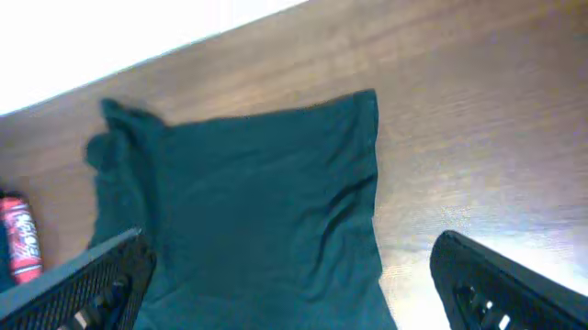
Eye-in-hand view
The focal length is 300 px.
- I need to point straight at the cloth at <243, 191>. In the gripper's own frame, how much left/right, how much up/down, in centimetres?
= left by 8.0; down by 17.3
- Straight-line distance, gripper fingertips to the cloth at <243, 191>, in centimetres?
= 40.2
